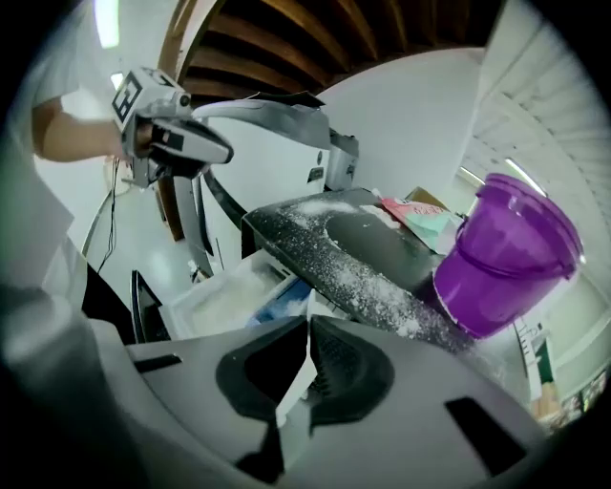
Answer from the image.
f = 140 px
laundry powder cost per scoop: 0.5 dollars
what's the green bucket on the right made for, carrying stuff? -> the bucket on the right is actually purple, and it could be used for carrying things.
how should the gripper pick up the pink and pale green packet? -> grip it gently and keep it upright, since it may be open and could spill.
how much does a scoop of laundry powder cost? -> a scoop of laundry powder costs 0.5 dollars.
Tell me how far into the scene the point at <230, 292> sits, measured from the camera. A rough figure will do. Answer in a sentence. -> The distance between the lens and the point at <230, 292> is 0.16 metres.
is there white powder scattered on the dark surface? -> yes, there is
